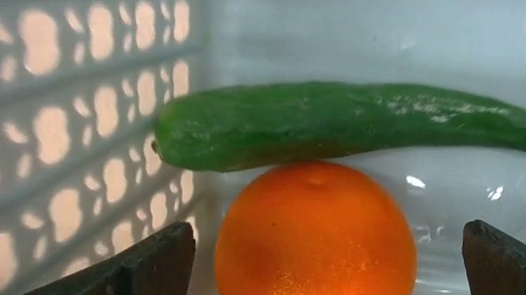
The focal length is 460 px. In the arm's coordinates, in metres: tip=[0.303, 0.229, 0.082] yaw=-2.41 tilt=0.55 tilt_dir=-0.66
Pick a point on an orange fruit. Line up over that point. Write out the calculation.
Orange fruit: pixel (316, 255)
Where the gripper would land: (327, 229)
Gap right in the picture ~ -0.004 m
Gap up in the picture ~ -0.007 m
Picture right, in the arm's axes = (cos(yaw), sin(yaw)) = (cos(-2.41), sin(-2.41)) = (-0.744, -0.668)
Picture up, in the arm's axes = (-sin(yaw), cos(yaw)) = (0.668, -0.744)
Move = gap right * picture right + gap up * picture up = -0.004 * (-0.744, -0.668) + (-0.007) * (0.668, -0.744) = (-0.002, 0.008) m
Goal = tip + move = (0.303, 0.229) + (-0.002, 0.008) = (0.301, 0.237) m
Length of the move = sqrt((-0.002)**2 + 0.008**2) = 0.008 m
Lined up to begin with (within 0.02 m)? 0.008 < 0.02, so yes
